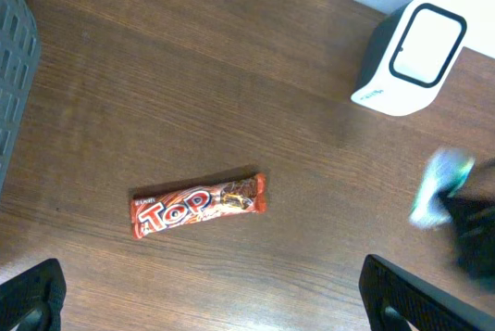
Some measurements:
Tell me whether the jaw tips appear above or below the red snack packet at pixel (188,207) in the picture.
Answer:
below
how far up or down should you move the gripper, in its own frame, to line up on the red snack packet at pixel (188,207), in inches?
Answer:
6 in down
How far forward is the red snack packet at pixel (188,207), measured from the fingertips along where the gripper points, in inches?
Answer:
about 10 in
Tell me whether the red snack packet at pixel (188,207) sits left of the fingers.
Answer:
yes
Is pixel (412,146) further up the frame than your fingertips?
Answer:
yes
